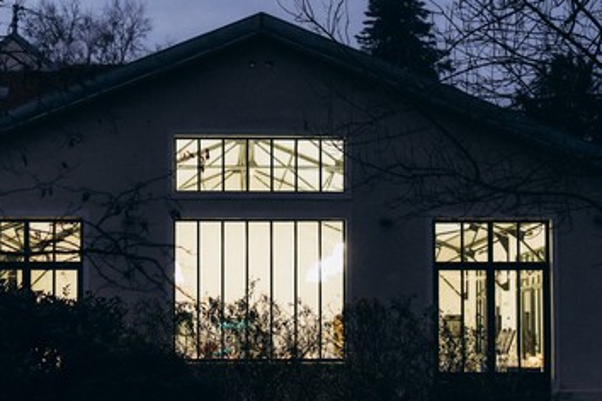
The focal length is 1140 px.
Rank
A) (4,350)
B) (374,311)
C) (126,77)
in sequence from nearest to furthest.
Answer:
(4,350), (374,311), (126,77)

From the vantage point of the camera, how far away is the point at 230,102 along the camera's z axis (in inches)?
622

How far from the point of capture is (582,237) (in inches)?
637

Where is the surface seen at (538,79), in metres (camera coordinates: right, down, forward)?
(1.68, -0.87, 8.26)

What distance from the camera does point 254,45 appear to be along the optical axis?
1584cm

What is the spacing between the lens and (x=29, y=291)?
28.3 feet

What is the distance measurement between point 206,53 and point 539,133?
6.83 meters

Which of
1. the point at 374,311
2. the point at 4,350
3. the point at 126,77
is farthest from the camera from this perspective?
the point at 126,77

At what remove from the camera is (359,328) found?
11.2 m

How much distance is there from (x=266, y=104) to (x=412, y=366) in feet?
19.3

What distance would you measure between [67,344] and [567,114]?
405 centimetres

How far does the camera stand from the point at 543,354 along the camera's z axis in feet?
53.6

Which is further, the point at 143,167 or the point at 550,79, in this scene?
the point at 143,167

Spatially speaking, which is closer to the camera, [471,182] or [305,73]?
[471,182]

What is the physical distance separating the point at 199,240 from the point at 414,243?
2.98 meters

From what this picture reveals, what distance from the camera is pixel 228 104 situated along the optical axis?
15.8m

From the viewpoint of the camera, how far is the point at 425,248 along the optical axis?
16.1 metres

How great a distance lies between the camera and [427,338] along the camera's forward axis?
11.5 metres

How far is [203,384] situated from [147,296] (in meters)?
6.17

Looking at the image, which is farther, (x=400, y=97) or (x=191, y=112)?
(x=191, y=112)

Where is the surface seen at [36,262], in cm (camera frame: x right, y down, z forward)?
(-352, 83, 1501)

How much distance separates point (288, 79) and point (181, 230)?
259cm

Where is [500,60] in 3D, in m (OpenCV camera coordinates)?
(1.40, -0.99, 8.10)
